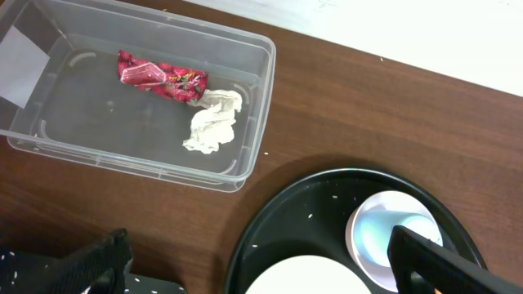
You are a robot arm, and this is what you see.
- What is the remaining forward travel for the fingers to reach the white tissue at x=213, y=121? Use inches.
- 10.8 inches.
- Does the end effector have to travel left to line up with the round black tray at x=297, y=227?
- No.
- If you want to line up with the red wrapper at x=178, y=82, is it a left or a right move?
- Left, no doubt.
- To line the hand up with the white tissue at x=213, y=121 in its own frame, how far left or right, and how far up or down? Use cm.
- The gripper should go 6.8 centimetres left and 5.7 centimetres down.
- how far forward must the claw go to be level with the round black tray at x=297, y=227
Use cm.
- Roughly 21.0 centimetres.
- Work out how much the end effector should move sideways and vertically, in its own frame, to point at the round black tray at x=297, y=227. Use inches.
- Shift 1.9 inches right and 7.4 inches down.
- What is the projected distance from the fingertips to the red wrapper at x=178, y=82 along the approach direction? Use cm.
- The red wrapper at x=178, y=82 is 31.7 centimetres ahead.
